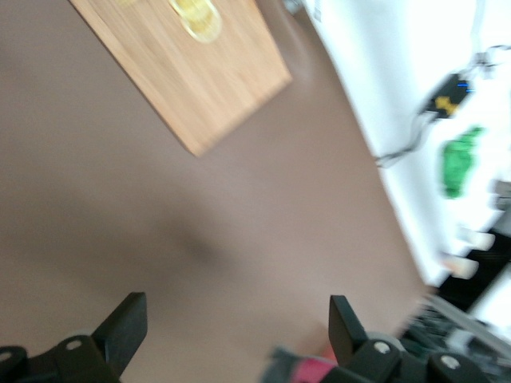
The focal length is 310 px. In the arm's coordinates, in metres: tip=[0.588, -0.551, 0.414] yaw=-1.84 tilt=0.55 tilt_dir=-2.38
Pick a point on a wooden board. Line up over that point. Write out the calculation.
Wooden board: pixel (203, 87)
Going straight down, the gripper lands at: (134, 156)
Gap right in the picture ≈ 0.125 m
Gap up in the picture ≈ 0.105 m
Picture right, in the arm's axes = (cos(yaw), sin(yaw)) = (cos(-1.84), sin(-1.84)) = (-0.266, -0.964)
Picture up, in the arm's axes = (-sin(yaw), cos(yaw)) = (0.964, -0.266)
Move = gap right * picture right + gap up * picture up = 0.125 * (-0.266, -0.964) + 0.105 * (0.964, -0.266) = (0.068, -0.148) m
Target = tip + move = (0.588, -0.551) + (0.068, -0.148) = (0.656, -0.699) m
Distance to move = sqrt(0.068^2 + (-0.148)^2) = 0.163 m
Lined up to begin with (within 0.02 m)? 0.163 >= 0.02, so no
